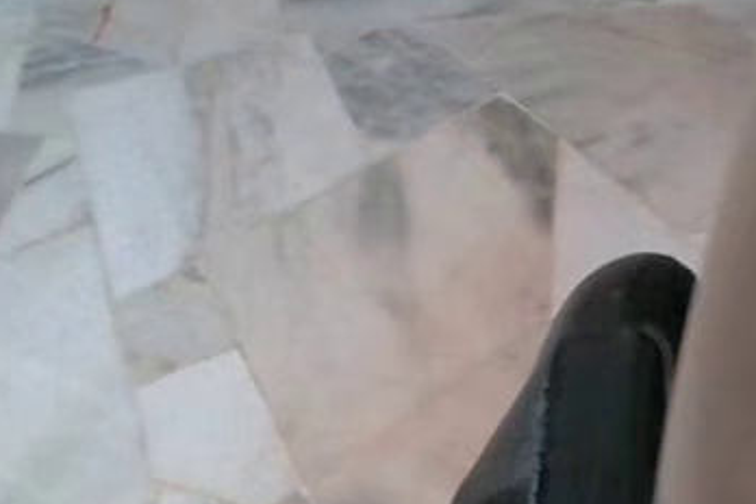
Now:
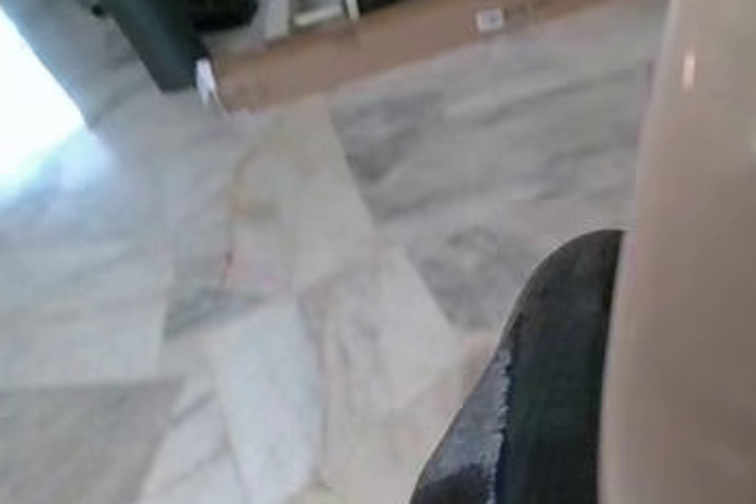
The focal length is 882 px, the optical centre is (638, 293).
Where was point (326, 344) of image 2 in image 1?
[214, 126]
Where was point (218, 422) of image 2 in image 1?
[79, 190]
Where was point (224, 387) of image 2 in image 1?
[90, 154]
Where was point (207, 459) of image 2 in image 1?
[64, 229]
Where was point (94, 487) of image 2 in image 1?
out of view
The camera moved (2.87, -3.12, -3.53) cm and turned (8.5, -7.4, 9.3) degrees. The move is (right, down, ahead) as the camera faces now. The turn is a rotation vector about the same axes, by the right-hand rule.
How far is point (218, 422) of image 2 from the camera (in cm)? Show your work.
In image 1: (79, 190)
Lens distortion: small
With the camera's turn undone = (79, 190) rotated by (-8.5, 7.4, -9.3) degrees = (228, 400)
Parallax in y = 400 - 422 = -22 px
Pixels from centre = 400 - 293 = 107 px
Depth = (focal length * move down - pixels from centre * move ahead) / parallax = (882 * (-3.12) - 107 * (-3.53)) / (-22) = (-2751.84 - (-377.71)) / (-22) = -2374.13 / (-22) = 107.9 cm
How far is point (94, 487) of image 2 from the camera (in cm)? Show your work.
In image 1: out of view, so can't triangulate
Depth by eye ~ 103.7 cm
